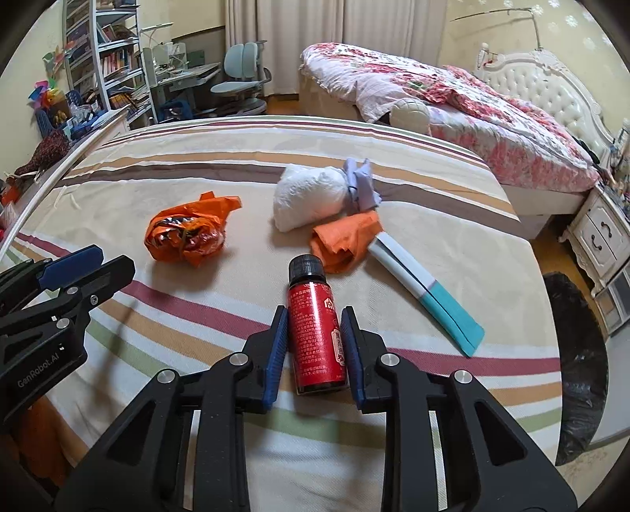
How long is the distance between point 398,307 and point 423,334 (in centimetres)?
2.2

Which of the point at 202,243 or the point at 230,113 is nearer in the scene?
the point at 202,243

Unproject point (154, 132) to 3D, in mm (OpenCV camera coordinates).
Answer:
(-297, -223, 331)

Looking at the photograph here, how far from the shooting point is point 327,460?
0.079 meters

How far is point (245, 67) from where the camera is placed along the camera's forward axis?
1.713 m

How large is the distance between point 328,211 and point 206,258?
0.087m

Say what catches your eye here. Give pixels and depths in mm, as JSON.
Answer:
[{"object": "striped bedsheet", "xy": [158, 315], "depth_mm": 122}, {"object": "small red bottle", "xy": [315, 335], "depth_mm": 100}, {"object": "crumpled orange bag", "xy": [189, 236], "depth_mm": 125}, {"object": "smaller orange scrap", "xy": [343, 240], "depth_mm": 141}, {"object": "white wad", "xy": [311, 197], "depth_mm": 147}, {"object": "floral quilt", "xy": [453, 91], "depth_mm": 461}]

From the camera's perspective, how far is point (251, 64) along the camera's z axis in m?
1.680

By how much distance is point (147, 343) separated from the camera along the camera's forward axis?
10.9 centimetres

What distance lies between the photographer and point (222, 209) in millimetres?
138

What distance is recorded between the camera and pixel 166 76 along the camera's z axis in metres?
1.330

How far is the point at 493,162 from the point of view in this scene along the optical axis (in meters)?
0.576

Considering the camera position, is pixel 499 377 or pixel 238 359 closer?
pixel 238 359

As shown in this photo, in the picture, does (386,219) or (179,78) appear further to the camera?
(179,78)

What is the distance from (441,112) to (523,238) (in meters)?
0.482

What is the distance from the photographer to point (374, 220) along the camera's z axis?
158mm

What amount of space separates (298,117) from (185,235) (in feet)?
0.932

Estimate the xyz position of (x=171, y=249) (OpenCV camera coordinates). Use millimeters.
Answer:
(-87, -3, 128)
